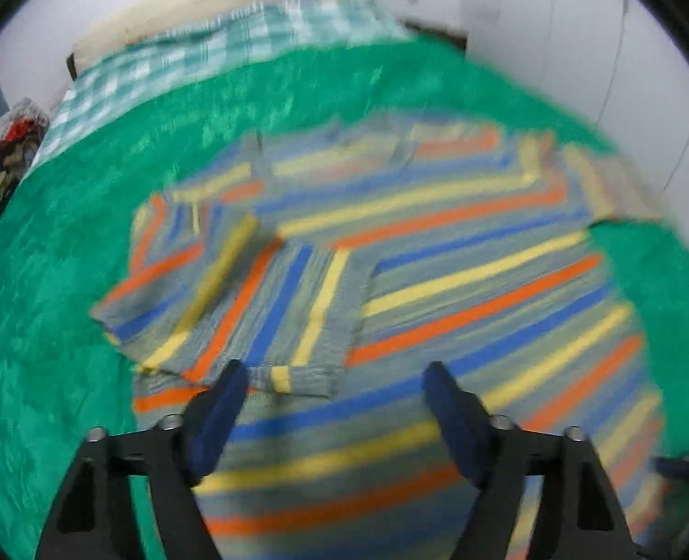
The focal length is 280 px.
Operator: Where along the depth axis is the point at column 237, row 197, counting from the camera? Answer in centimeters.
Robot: 23.0 centimeters.
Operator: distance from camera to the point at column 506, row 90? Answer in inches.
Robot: 15.9 inches.
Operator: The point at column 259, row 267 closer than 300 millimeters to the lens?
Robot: Yes.
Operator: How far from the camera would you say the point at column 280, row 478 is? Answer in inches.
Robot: 4.7 inches.
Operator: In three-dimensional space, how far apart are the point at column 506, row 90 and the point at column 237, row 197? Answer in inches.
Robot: 21.2 inches.
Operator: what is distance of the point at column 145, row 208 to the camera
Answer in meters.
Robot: 0.230 meters.
